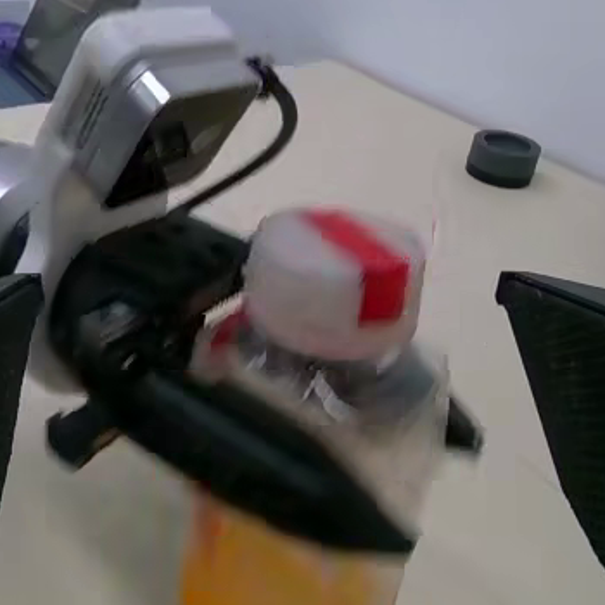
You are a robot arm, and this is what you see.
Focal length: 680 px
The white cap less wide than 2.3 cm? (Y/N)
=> N.
